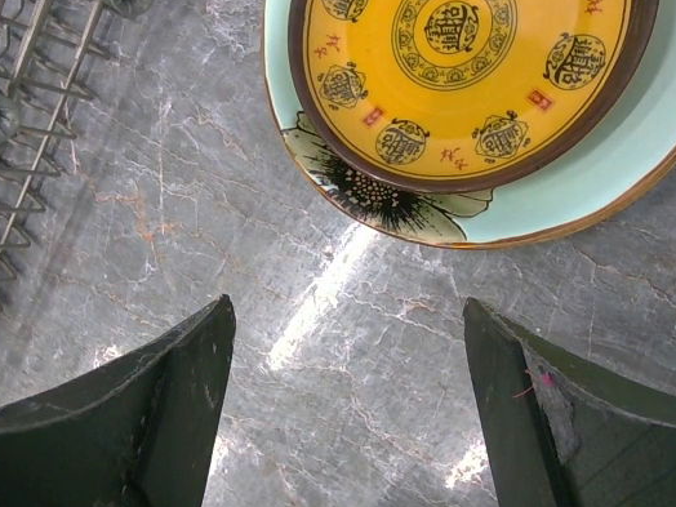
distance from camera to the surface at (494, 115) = 20.9 cm
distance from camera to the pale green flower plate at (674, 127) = 17.4 cm
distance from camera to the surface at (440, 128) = 21.9 cm
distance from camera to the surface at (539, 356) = 9.8 cm
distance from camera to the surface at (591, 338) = 21.9 cm
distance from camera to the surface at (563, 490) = 8.1 cm
